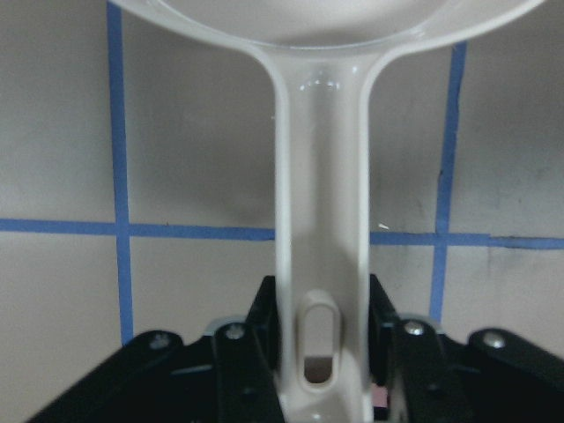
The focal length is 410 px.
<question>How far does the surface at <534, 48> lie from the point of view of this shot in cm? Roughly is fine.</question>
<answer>30</answer>
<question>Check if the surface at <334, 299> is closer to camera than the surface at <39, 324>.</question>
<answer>yes</answer>
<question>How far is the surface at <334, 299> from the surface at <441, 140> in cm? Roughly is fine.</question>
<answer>20</answer>
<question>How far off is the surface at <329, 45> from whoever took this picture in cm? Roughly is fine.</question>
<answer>18</answer>
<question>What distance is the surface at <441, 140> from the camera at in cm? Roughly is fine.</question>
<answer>31</answer>
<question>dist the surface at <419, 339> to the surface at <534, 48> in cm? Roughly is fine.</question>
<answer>30</answer>
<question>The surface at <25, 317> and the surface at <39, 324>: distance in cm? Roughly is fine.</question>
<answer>1</answer>
